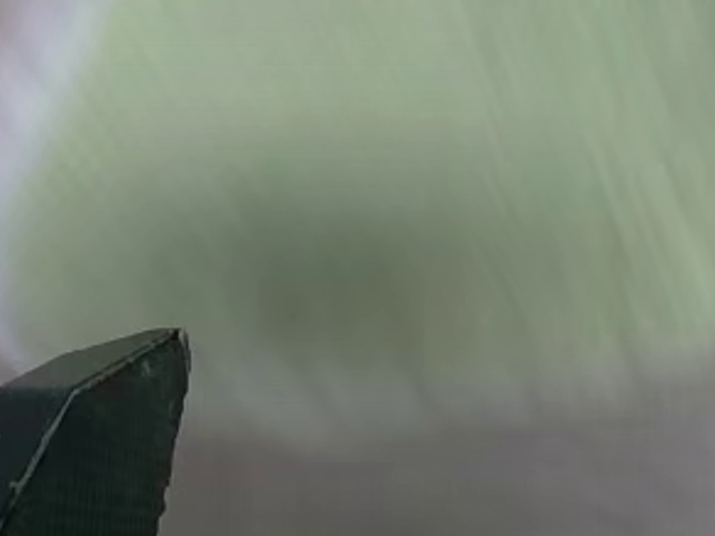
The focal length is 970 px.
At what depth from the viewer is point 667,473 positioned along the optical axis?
14.9 centimetres

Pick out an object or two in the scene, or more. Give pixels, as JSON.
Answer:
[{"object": "towel", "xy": [397, 111]}]

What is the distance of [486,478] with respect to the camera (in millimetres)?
149

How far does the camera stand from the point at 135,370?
0.298 feet

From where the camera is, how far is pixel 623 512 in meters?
0.146

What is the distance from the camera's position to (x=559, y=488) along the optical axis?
148mm
